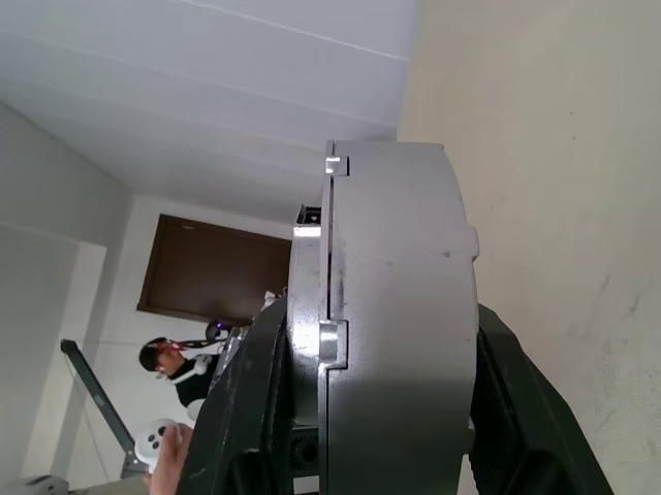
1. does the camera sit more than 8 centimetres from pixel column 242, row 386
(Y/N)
N.
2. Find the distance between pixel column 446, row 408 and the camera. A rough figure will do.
7 centimetres.
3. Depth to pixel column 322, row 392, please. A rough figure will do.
7 centimetres.
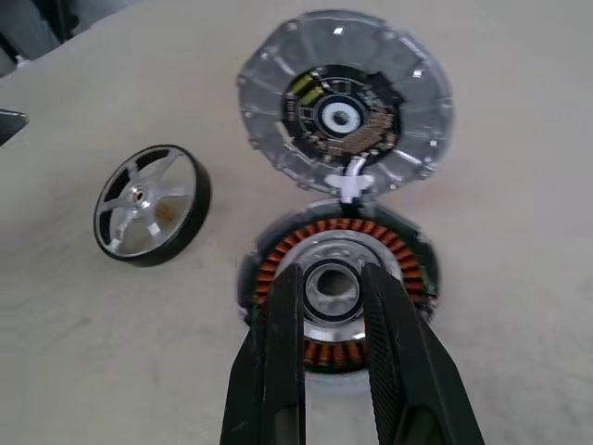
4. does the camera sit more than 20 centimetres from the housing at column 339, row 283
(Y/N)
N.
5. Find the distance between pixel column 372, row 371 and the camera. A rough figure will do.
8 centimetres.
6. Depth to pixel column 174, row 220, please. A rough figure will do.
25 centimetres.
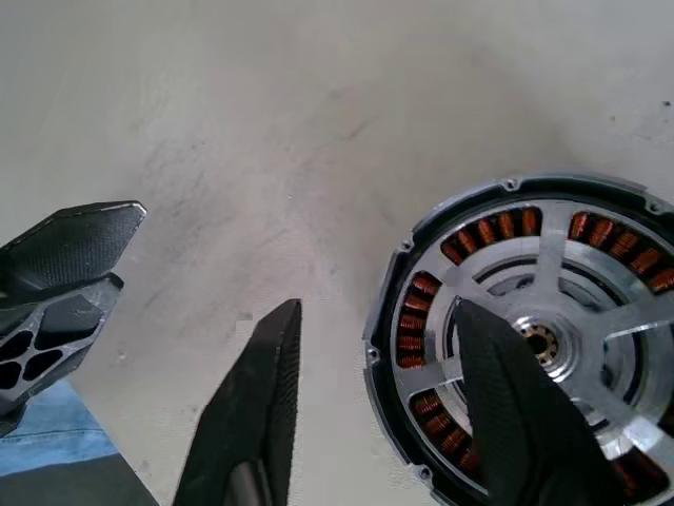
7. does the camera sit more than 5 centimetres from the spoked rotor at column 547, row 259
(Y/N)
Y.
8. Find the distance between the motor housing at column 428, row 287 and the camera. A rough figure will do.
11 centimetres.
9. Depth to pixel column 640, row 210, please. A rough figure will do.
10 centimetres.
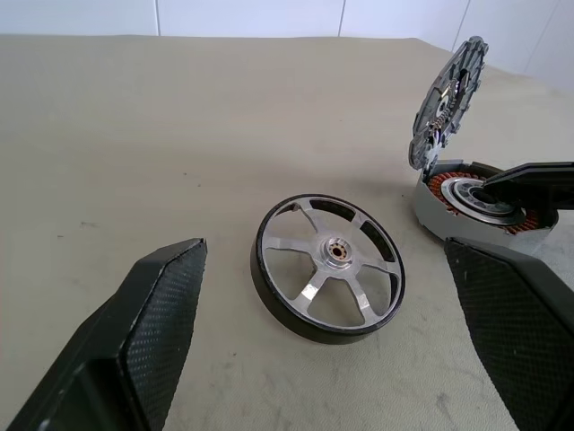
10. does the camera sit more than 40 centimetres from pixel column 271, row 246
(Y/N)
N.
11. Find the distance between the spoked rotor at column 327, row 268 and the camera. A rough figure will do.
18 centimetres.
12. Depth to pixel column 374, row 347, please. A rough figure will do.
18 centimetres.
